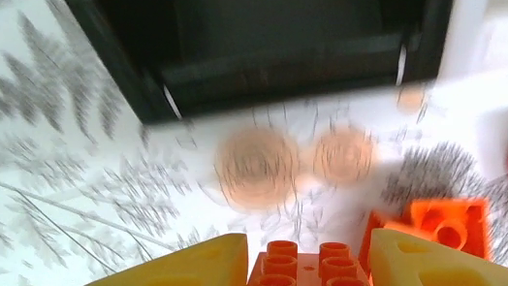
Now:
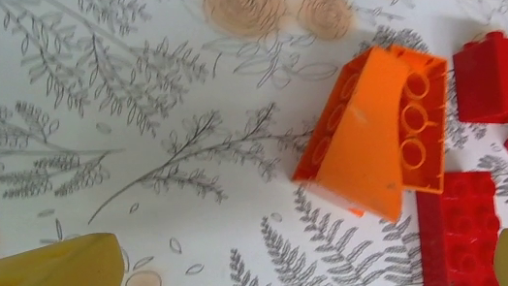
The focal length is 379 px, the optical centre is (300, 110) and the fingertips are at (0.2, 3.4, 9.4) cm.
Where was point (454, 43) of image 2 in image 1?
[507, 140]
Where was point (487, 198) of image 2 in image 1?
out of view
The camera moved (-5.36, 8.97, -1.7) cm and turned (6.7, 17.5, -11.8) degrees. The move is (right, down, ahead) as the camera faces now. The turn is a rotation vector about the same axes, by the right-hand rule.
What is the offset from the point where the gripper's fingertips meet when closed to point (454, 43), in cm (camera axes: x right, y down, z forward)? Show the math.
In image 1: (507, 140)
Lens distortion: small
Without the rotation = (507, 140) rotated by (-6.7, -17.5, 11.8) degrees = (364, 207)
Shift in y = 207 - 43 = 164 px
Pixels from centre = 207 - 110 = 97 px
Depth = (focal length * move down - pixels from centre * move ahead) / shift = (379 * 8.97 - 97 * (-1.7)) / 164 = (3399.63 - (-164.9)) / 164 = 3564.53 / 164 = 21.7 cm
Right of the camera = (x - centre x) * depth / focal length = (454 - 300) * 21.7 / 379 = 8.8 cm
Down from the camera = (y - centre y) * depth / focal length = (43 - 110) * 21.7 / 379 = -3.8 cm
From the fingertips = (right, down, depth) - fingertips = (8.8, -3.8, 21.7) - (0.2, 3.4, 9.4) = (8.6, -7.2, 12.3) cm
Between the fingers? no
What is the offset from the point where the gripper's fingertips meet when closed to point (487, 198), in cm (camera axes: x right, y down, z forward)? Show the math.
In image 1: out of view, so can't triangulate
Depth by eye ~ 17.7 cm
Right of the camera = (x - centre x) * depth / focal length = (487 - 300) * 17.7 / 379 = 8.7 cm
Down from the camera = (y - centre y) * depth / focal length = (198 - 110) * 17.7 / 379 = 4.1 cm
From the fingertips = (right, down, depth) - fingertips = (8.7, 4.1, 17.7) - (0.2, 3.4, 9.4) = (8.5, 0.7, 8.3) cm
Between the fingers? no
